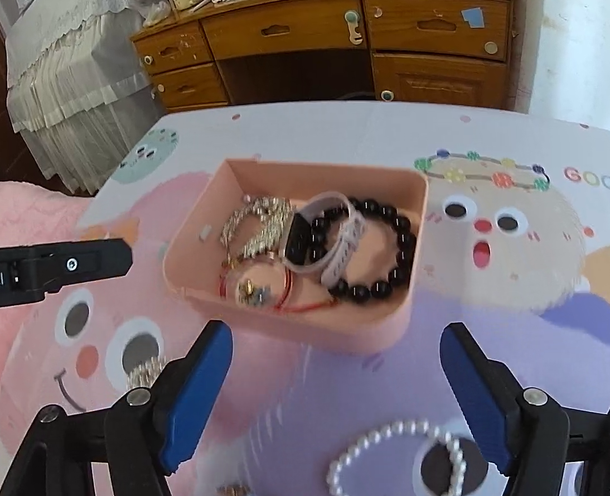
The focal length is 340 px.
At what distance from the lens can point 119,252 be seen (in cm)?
15.1

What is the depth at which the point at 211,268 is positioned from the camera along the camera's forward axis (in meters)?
0.282

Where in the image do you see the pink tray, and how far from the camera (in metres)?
(299, 324), 0.195 metres

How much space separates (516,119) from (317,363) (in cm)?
33.3

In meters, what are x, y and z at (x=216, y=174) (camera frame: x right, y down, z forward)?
(-0.078, -0.063, 0.286)

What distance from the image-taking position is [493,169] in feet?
0.915

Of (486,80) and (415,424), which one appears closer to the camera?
(415,424)

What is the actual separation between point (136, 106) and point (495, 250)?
1384 millimetres

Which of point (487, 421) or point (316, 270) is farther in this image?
point (316, 270)

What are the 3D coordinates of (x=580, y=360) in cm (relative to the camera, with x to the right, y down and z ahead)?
(18.1, 7.7, 16.4)

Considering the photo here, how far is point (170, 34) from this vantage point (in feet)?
2.933

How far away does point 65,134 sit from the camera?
1368 millimetres

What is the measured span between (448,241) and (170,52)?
112.0cm

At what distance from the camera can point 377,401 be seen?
0.193m

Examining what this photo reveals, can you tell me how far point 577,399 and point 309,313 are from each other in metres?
0.197

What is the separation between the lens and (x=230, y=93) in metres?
1.037

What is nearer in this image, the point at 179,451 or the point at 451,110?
the point at 179,451

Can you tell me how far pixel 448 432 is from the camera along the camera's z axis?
0.166 meters
